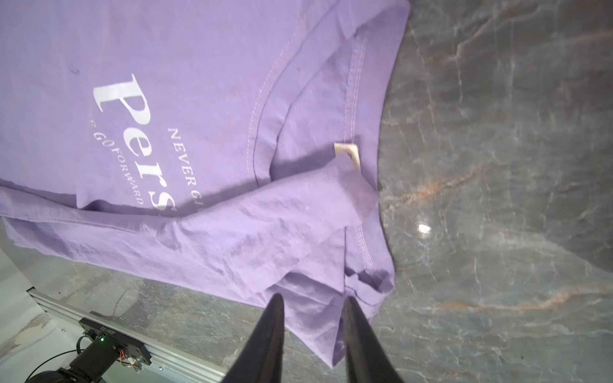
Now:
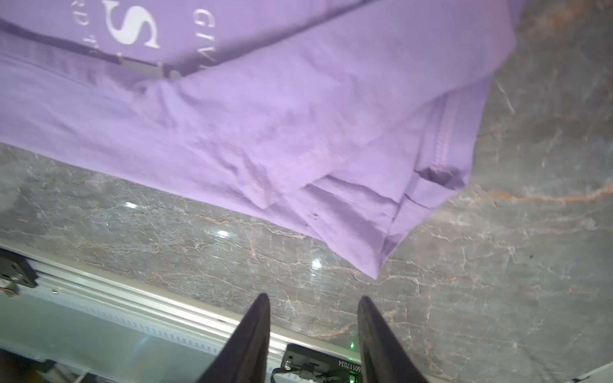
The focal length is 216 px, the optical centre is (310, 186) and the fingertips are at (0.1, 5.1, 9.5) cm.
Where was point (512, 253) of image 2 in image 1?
[500, 354]
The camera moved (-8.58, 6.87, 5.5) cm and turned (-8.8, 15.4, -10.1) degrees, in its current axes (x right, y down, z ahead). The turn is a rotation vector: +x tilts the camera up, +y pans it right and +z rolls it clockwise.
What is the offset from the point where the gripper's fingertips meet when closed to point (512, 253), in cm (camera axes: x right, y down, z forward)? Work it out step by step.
Match in image 1: (500, 354)
Lens distortion: small
Corrected for the turn = (500, 354) rotated by (8.8, -15.4, 10.1) degrees = (383, 306)
Disparity in x = 383 − 512 = -129 px
Pixels from centre = 383 − 310 = 73 px
Depth = (focal length × move right − pixels from centre × move ahead) / disparity = (216 × (-8.58) − 73 × 5.5) / (-129) = (-1853.28 − 401.5) / (-129) = -2254.78 / (-129) = 17.5 cm
Right of the camera ≈ 16.4 cm
Down from the camera ≈ 5.1 cm
Offset = (right, down, depth) − fingertips = (16.4, 5.1, 17.5) − (0.1, 5.1, 9.5) = (16.3, 0.0, 8.0) cm
Would the fingertips close on that exact spot? no
